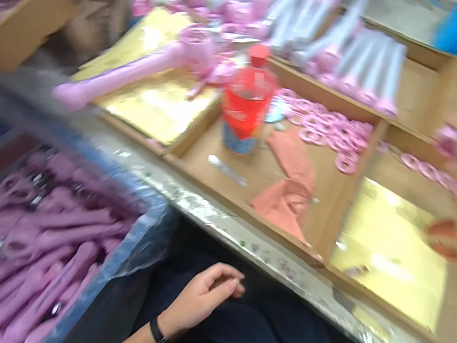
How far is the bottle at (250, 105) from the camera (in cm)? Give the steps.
Edge pixels: (267, 47), (226, 147)
Physical size ≈ 19.7 cm
Size in pixels = √((267 - 226)² + (147 - 47)²) = 108 px
Focal length ≈ 210 px
Depth = focal length × physical size / size in pixels = 210 × 19.7 / 108 = 38.3 cm
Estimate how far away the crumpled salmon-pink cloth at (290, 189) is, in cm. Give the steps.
Edge pixels: (295, 129), (287, 232)
Physical size ≈ 21.5 cm
Size in pixels = √((295 - 287)² + (232 - 129)²) = 103 px
Depth = focal length × physical size / size in pixels = 210 × 21.5 / 103 = 43.8 cm
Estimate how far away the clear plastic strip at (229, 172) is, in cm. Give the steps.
Edge pixels: (208, 156), (246, 185)
Physical size ≈ 10.4 cm
Size in pixels = √((246 - 208)² + (185 - 156)²) = 48 px
Depth = focal length × physical size / size in pixels = 210 × 10.4 / 48 = 45.5 cm
